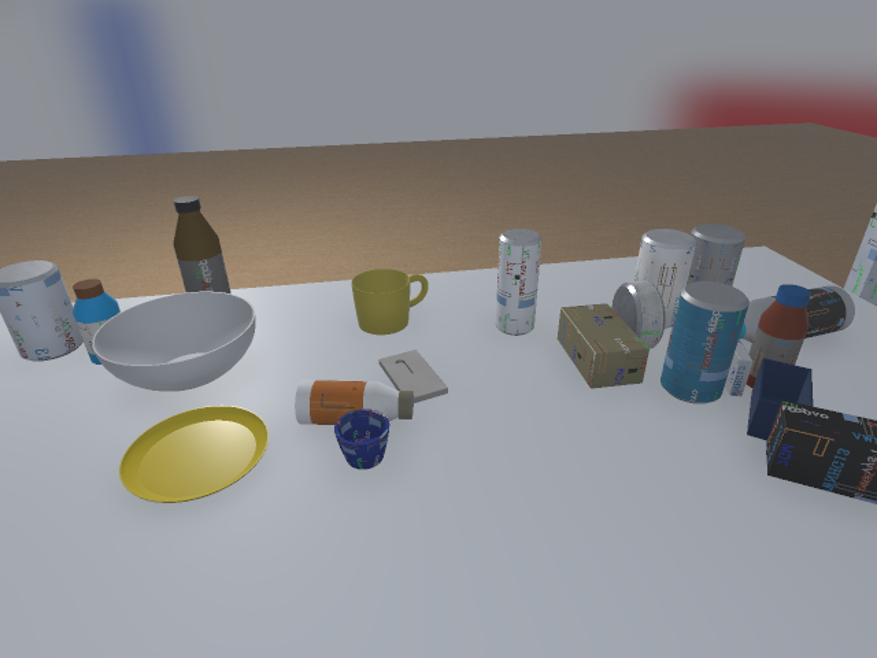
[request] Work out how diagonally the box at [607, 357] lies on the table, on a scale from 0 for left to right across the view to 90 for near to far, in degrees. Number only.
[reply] 81
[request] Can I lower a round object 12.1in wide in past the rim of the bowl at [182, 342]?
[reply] No.
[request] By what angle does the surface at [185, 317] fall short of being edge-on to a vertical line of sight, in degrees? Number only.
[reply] 30
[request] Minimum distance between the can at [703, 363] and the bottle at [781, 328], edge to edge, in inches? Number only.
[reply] 1.4
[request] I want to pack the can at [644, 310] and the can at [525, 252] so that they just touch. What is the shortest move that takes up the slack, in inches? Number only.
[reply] 3.9
